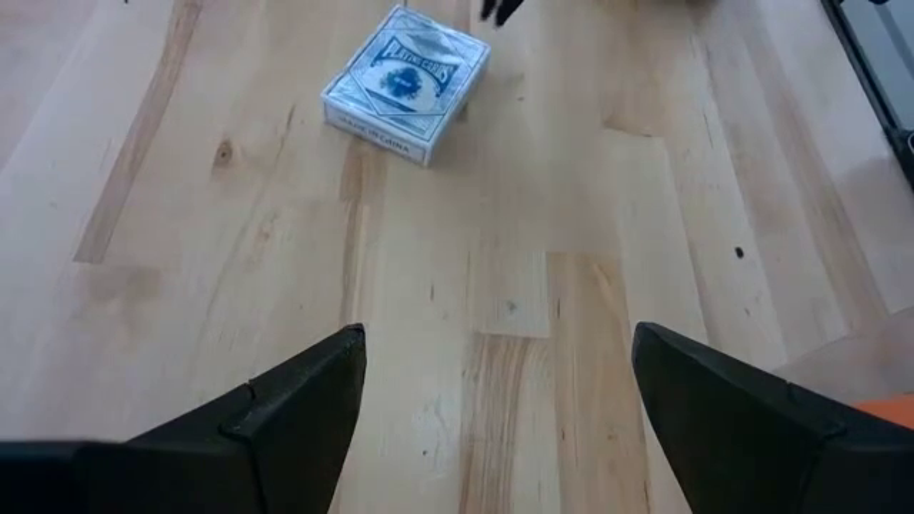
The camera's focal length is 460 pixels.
What's the left-right, up-down, front-back correction to get the jaws on the blue-printed pack, in inches?
1.8 inches to the left, 2.1 inches up and 6.6 inches forward
